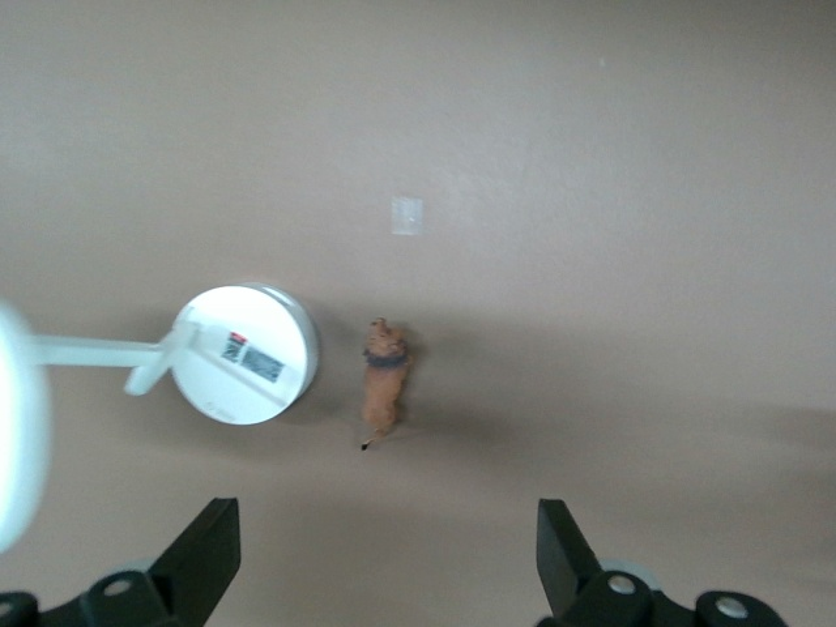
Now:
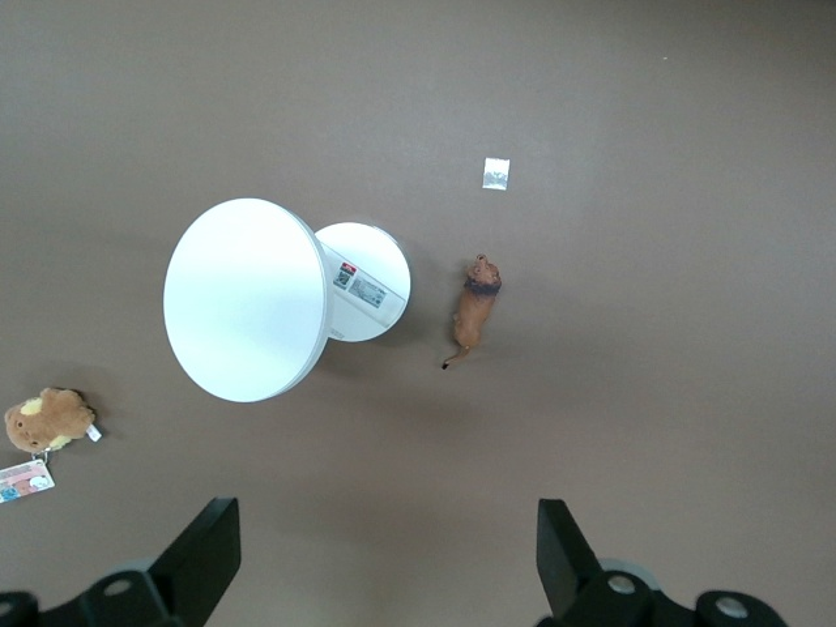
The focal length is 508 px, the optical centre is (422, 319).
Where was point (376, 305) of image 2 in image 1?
[273, 379]
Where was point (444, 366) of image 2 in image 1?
[364, 447]
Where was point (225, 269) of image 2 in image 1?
out of view
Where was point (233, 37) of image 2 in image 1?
[100, 83]
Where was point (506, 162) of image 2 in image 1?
[417, 202]
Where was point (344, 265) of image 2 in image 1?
[232, 335]
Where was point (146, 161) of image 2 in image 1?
[19, 227]
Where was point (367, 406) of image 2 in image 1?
[280, 495]
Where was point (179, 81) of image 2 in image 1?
[47, 137]
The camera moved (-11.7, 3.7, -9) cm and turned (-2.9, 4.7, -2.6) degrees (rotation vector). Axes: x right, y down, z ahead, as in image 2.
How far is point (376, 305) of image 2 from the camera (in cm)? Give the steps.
Same point in image 1: (273, 379)
Lens distortion: small
With the camera's turn undone = (273, 379) rotated by (2.9, -4.7, 2.6) degrees = (225, 346)
Disparity in x = 225 - 376 = -151 px
Pixels from centre = 225 - 422 = -197 px
Depth = (focal length × move right - pixels from centre × move ahead) / disparity = (508 × (-11.7) - (-197) × (-9)) / (-151) = (-5943.6 - 1773) / (-151) = -7716.6 / (-151) = 51.1 cm
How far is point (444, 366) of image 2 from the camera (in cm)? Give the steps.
Same point in image 1: (364, 447)
Lens distortion: small
With the camera's turn undone = (364, 447) rotated by (2.9, -4.7, 2.6) degrees = (317, 418)
Disparity in x = 317 - 444 = -127 px
Pixels from centre = 317 - 422 = -105 px
Depth = (focal length × move right - pixels from centre × move ahead) / disparity = (508 × (-11.7) - (-105) × (-9)) / (-127) = (-5943.6 - 945) / (-127) = -6888.6 / (-127) = 54.2 cm
